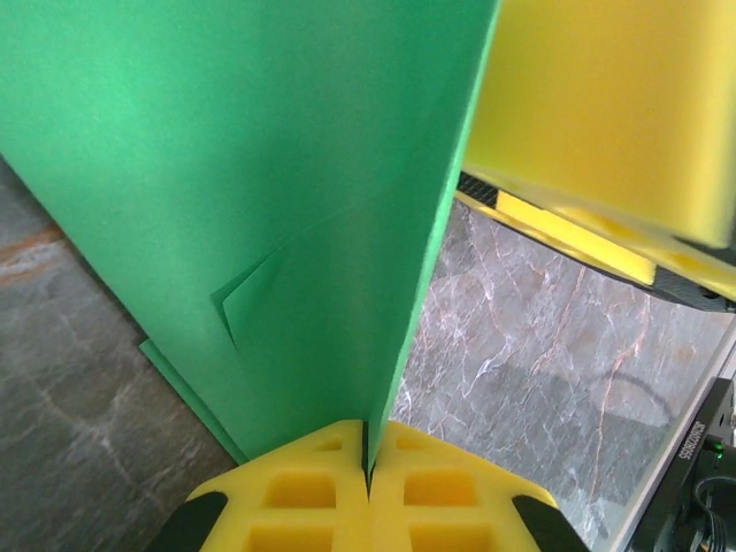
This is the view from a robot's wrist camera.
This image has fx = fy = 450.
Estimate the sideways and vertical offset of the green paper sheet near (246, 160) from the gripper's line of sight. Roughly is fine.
Left by 21 mm, up by 57 mm.
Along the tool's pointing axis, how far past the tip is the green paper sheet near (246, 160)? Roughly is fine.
7 mm.
